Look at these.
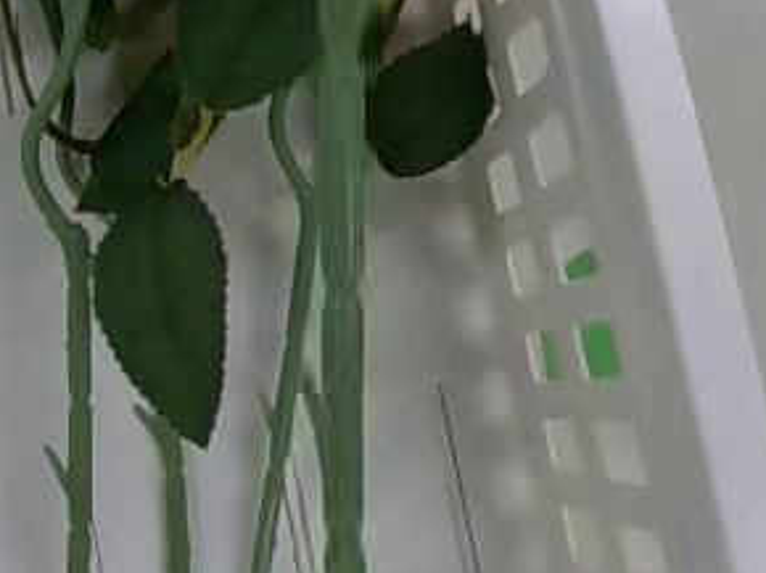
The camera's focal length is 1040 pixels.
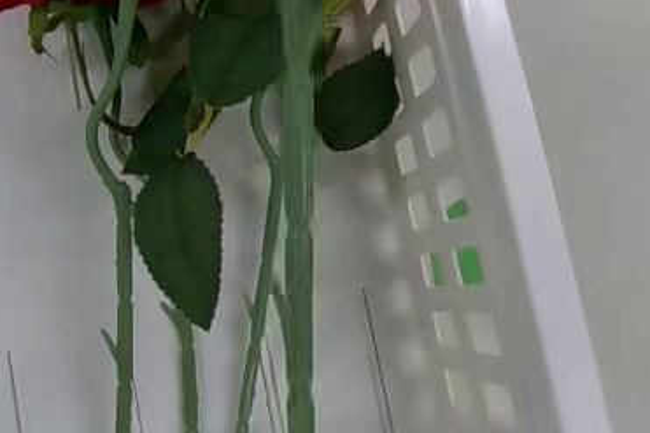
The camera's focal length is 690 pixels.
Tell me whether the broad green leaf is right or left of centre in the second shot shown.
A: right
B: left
B
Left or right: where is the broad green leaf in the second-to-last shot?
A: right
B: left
B
